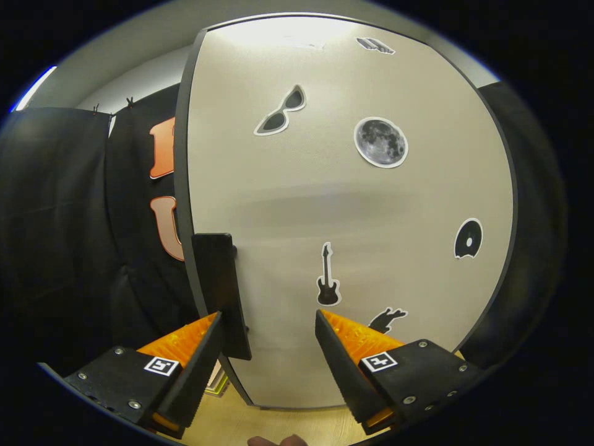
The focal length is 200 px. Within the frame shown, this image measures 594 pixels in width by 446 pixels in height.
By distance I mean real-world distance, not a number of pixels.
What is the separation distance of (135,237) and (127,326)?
1.649ft

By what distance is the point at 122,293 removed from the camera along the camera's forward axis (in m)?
0.59

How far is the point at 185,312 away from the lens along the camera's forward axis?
0.73m

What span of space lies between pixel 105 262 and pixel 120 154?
0.56 m

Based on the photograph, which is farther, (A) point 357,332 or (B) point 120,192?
(B) point 120,192

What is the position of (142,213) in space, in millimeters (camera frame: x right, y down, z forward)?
(-619, -53, 649)

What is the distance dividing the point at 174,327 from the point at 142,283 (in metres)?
0.31

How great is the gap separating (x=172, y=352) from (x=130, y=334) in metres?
1.01

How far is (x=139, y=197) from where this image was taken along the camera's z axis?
0.64 m

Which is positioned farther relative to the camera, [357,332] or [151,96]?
[151,96]

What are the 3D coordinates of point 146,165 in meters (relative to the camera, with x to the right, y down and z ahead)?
(-0.594, -0.282, 0.622)

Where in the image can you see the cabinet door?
(348,204)

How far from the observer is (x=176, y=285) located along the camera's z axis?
0.71 meters

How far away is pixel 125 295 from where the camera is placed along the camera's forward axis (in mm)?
606

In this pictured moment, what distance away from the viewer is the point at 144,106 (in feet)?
1.91

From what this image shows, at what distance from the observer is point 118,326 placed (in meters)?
0.53

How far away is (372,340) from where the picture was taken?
0.304 ft
